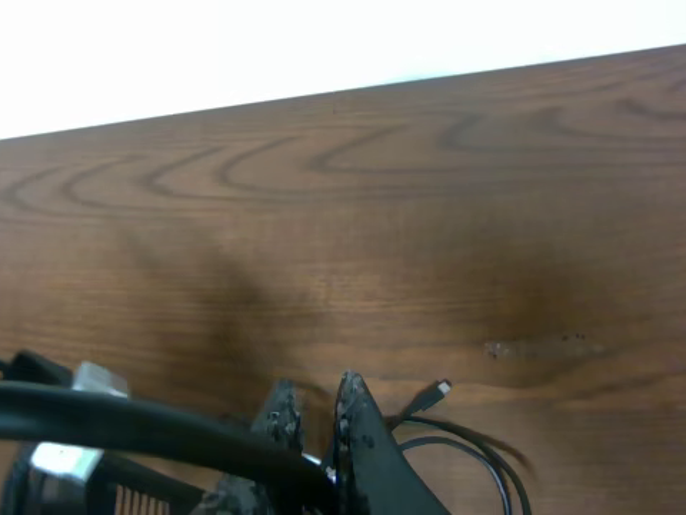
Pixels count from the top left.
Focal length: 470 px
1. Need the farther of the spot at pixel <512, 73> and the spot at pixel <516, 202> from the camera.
spot at pixel <512, 73>
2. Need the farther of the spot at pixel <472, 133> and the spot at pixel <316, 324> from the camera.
spot at pixel <472, 133>
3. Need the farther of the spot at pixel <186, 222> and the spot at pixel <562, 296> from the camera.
spot at pixel <186, 222>
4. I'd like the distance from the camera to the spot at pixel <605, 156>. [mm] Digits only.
435
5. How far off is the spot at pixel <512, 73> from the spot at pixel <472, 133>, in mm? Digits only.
91
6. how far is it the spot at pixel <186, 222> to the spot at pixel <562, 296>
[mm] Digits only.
356
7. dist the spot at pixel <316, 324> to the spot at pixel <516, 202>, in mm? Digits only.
208
